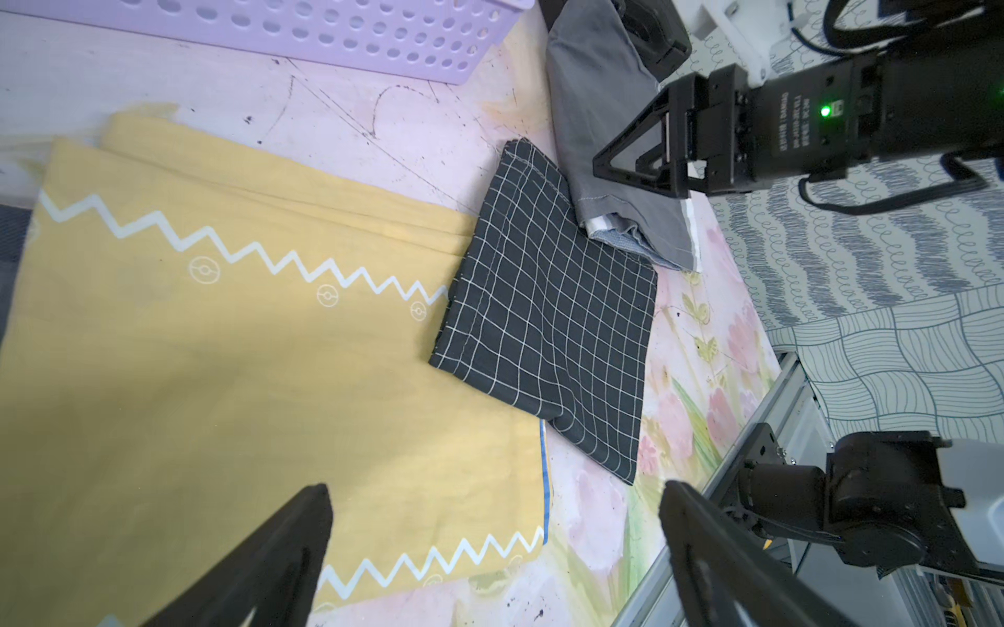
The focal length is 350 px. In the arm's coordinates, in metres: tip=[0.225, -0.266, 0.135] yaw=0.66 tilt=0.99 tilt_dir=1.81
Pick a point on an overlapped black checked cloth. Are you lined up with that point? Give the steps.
Overlapped black checked cloth: at (548, 326)
Where the gripper would land if lowered vertically: (386, 487)
Offset right in the image ~ 0.107 m
Offset up in the image ~ 0.097 m
Image right, in the arm's axes = (cos(yaw), sin(yaw)) = (cos(0.66), sin(0.66)) = (0.790, 0.613)
Image up, in the arm's axes = (-sin(yaw), cos(yaw)) = (-0.613, 0.790)
Move = offset right * image right + offset up * image up = 0.107 * (0.790, 0.613) + 0.097 * (-0.613, 0.790) = (0.025, 0.142) m
New position = tip + move = (0.225, -0.266) + (0.025, 0.142) = (0.250, -0.124) m
Distance to move = sqrt(0.025**2 + 0.142**2) = 0.144 m
Lined up (within 0.02 m)? 0.144 >= 0.02, so no
